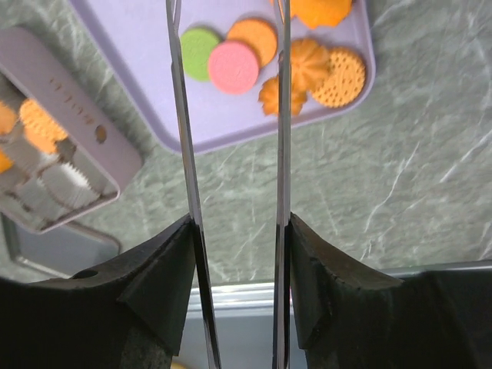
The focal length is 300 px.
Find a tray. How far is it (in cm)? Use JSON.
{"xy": [127, 28], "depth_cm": 26.4}
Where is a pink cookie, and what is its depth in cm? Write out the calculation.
Location: (233, 61)
Edge pixels: (214, 49), (252, 86)
Size in pixels = sqrt((252 - 214)^2 + (86 - 49)^2) = 53 px
Actual size ≈ 4.3 cm
Distance = focal length * actual size / size in pixels = 300 * 4.3 / 53 = 24.3 cm
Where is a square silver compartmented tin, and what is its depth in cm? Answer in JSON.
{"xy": [96, 157], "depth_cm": 29.9}
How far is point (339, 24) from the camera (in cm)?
23.6
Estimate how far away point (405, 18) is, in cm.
23.0
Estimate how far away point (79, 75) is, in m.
0.304
